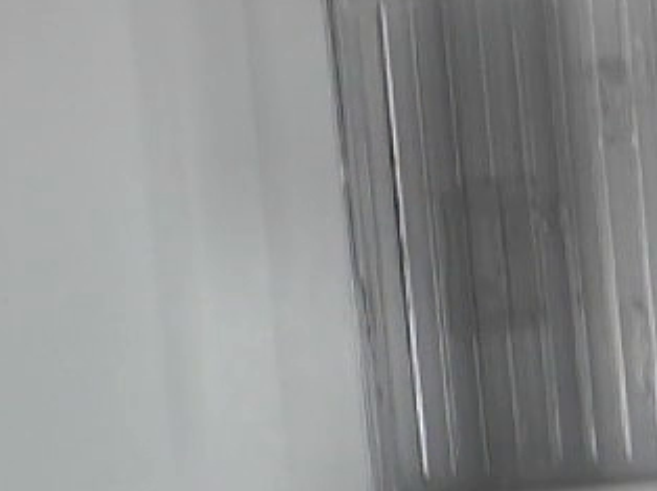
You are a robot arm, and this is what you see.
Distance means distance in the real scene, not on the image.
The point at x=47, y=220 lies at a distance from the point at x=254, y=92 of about 8.1 cm.
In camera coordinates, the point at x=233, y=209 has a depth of 34.2 cm.
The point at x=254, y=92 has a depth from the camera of 33.7 cm.
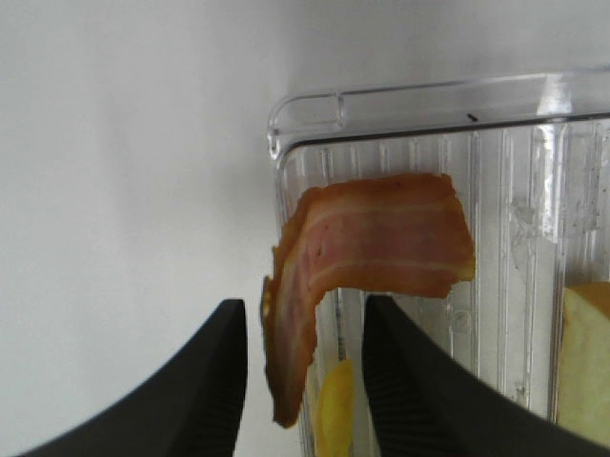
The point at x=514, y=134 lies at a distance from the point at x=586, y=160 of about 3.0 cm.
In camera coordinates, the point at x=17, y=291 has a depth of 19.2 cm.
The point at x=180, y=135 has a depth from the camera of 17.7 cm.
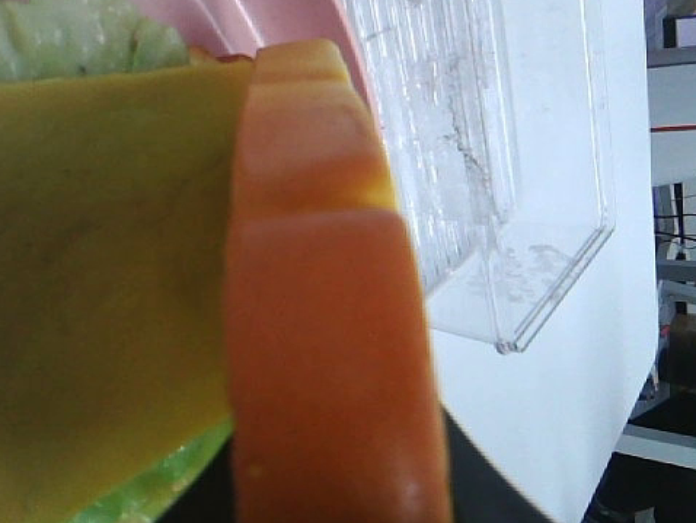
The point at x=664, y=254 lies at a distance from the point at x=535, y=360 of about 330.1 cm.
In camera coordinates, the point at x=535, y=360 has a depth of 43.0 cm.
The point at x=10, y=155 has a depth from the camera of 12.8 cm.
